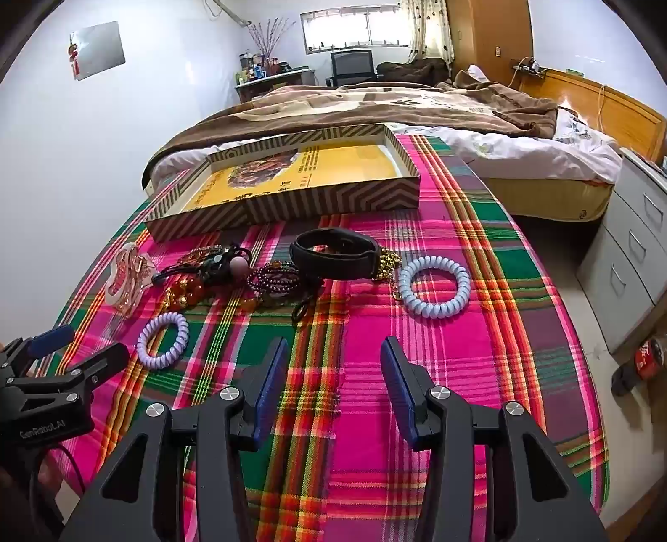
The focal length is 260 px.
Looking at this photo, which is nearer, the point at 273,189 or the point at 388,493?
the point at 388,493

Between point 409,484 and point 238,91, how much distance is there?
297.4 centimetres

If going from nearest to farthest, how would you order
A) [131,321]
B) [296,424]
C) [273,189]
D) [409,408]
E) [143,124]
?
[409,408], [296,424], [131,321], [273,189], [143,124]

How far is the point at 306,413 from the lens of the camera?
12.4 centimetres

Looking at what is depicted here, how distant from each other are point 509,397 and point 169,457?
0.161 meters

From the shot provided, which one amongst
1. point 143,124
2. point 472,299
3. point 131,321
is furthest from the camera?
point 143,124

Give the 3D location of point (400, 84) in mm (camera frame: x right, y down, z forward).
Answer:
(502, -1415, 1537)

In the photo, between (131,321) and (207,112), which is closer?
(131,321)

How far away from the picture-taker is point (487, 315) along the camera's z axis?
5.93 inches

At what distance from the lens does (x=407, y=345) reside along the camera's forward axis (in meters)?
0.146

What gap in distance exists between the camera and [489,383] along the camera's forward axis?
0.389 ft

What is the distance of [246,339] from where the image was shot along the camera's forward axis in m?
0.164

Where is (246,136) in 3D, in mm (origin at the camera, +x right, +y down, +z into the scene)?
(-286, -448, 742)

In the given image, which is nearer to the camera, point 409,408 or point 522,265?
point 409,408

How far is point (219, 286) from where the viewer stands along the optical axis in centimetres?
20.5

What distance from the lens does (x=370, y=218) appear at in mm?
243

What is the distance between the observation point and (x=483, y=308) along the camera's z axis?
0.509 feet

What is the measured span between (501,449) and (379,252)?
0.142m

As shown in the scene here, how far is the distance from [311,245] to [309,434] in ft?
0.446

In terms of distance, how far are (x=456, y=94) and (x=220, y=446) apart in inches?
70.42

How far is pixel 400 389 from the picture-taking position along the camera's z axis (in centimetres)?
8.4

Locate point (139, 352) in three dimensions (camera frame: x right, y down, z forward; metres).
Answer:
(-0.153, 0.063, 0.154)

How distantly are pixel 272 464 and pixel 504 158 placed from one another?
0.801 m
